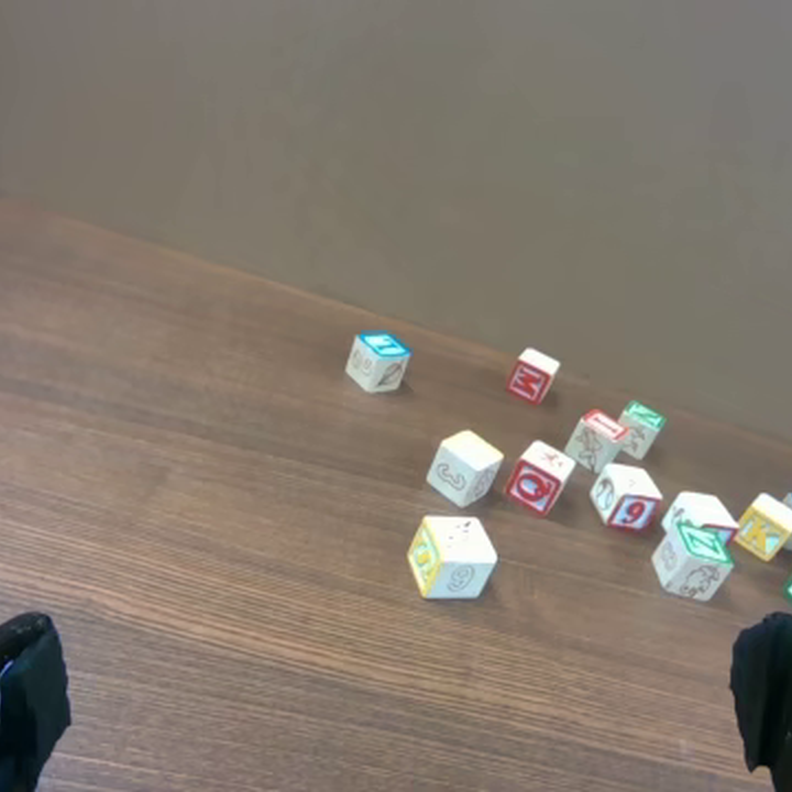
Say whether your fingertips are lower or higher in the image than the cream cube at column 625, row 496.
The fingertips are lower in the image.
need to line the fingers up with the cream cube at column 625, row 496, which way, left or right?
I'm going with right.
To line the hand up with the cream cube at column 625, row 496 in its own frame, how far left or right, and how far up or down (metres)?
To line the gripper up with the cream cube at column 625, row 496 in its own frame, it should move 0.130 m right and 0.178 m down.
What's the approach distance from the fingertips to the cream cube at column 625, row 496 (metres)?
0.302 m forward.
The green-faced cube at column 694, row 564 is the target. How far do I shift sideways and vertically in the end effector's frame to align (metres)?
It's 0.158 m right and 0.192 m down in the gripper's frame.
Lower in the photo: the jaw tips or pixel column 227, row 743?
Pixel column 227, row 743 is lower in the photo.
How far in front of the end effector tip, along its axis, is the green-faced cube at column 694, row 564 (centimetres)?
25.3 cm from the fingertips.
